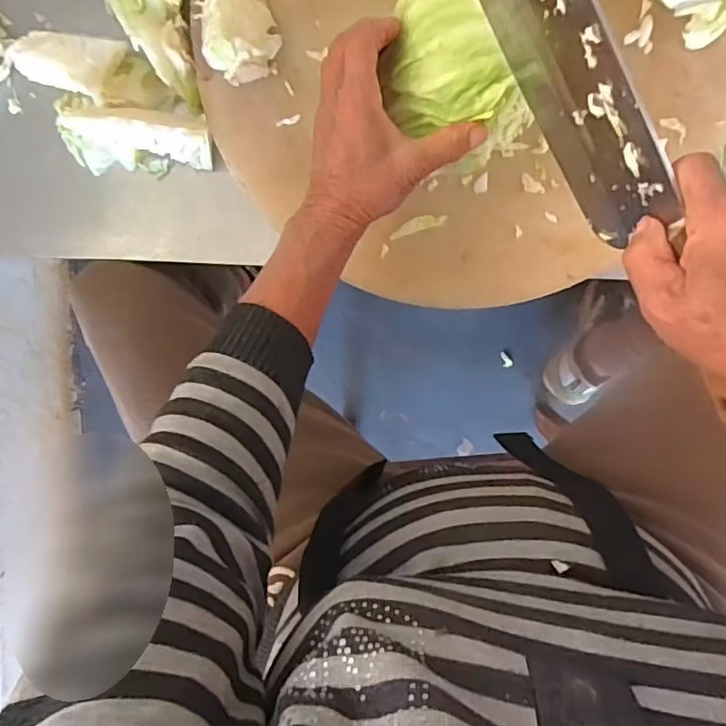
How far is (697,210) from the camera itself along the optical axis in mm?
262

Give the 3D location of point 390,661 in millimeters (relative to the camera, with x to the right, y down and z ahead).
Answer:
(10, 110, 210)

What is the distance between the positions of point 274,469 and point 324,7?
14.08 inches

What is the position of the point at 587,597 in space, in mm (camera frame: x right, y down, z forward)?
(106, 112, 275)

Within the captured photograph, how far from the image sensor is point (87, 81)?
460 millimetres

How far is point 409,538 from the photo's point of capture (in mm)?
348

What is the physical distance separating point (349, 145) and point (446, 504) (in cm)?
22.8

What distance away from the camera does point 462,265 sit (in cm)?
46.7

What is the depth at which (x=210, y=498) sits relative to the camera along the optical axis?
0.297 m

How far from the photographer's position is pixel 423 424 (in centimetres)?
96.0

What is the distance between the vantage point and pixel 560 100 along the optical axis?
31.8cm

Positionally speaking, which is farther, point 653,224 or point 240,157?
point 240,157

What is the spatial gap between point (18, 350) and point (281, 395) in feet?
2.159

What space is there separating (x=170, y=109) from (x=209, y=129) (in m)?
0.056

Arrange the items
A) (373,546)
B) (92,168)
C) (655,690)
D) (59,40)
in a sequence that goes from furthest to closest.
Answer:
(92,168)
(59,40)
(373,546)
(655,690)

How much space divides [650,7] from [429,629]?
46.2 cm

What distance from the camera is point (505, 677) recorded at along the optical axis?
0.700 ft

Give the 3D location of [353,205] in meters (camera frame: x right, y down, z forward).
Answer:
(-0.006, -0.099, 0.359)

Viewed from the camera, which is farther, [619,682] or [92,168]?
[92,168]

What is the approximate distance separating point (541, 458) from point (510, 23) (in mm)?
290

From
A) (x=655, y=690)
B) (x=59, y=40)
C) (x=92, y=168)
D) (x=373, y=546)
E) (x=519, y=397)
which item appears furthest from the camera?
(x=519, y=397)

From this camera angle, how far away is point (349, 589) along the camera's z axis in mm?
255

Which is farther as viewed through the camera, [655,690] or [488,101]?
[488,101]
